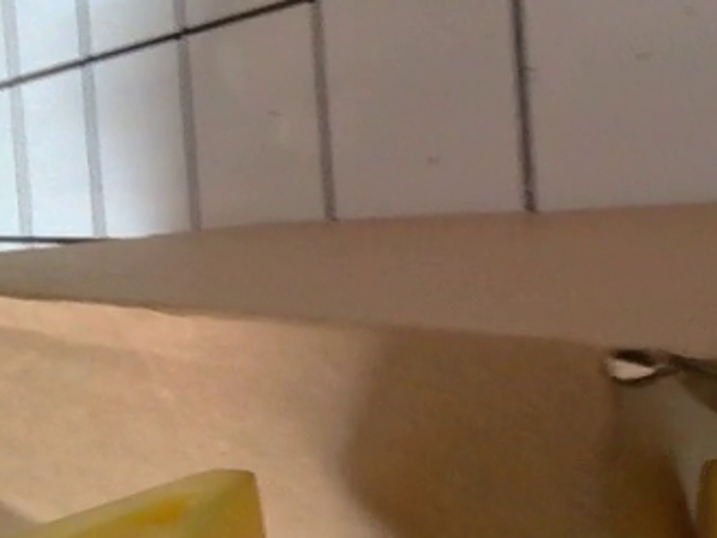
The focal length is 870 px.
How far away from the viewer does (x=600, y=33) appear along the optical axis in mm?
245

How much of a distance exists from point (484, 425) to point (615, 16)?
18.7 cm

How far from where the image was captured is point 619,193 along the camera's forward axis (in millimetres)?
248

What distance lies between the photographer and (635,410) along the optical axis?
0.077m

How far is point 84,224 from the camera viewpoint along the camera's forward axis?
51.2 centimetres

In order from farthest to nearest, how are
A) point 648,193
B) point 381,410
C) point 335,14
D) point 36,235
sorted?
point 36,235
point 335,14
point 648,193
point 381,410

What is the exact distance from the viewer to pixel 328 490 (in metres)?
0.109

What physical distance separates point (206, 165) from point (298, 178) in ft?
0.223

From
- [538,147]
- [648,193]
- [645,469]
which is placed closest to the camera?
[645,469]

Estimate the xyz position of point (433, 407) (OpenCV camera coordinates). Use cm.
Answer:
(0.8, 1.5, 9.4)

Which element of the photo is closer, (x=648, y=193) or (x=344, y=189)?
(x=648, y=193)

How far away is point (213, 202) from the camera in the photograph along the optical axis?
1.348 ft

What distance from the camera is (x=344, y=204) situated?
1.122 feet

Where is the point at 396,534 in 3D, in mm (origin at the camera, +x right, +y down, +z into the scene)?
(5, 30, 100)

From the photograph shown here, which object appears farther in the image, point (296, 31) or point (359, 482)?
point (296, 31)

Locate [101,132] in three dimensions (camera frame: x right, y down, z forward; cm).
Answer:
(-13.9, -7.5, 48.3)

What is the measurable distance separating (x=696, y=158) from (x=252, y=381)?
0.160 meters

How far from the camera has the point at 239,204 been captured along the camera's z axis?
0.395 metres

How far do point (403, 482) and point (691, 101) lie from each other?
0.170m

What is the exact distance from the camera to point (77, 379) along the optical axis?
153 millimetres

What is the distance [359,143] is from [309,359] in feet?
0.751

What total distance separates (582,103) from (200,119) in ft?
0.696
